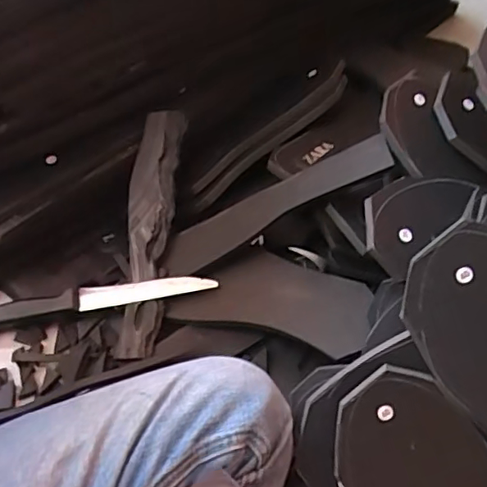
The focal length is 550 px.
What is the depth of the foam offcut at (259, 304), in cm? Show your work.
Edges: (169, 301), (361, 348)
Real span ≈ 19.0 cm
Apparent span = √((361 − 169)² + (348 − 301)²) = 198 px
Distance from the camera = focal length × real span / apparent span = 550 × 19.0 / 198 = 52.8 cm
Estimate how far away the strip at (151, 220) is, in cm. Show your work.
Edges: (163, 110), (132, 359)
Real span ≈ 26.1 cm
Apparent span = √((163 − 132)² + (359 − 110)²) = 251 px
Distance from the camera = focal length × real span / apparent span = 550 × 26.1 / 251 = 57.2 cm
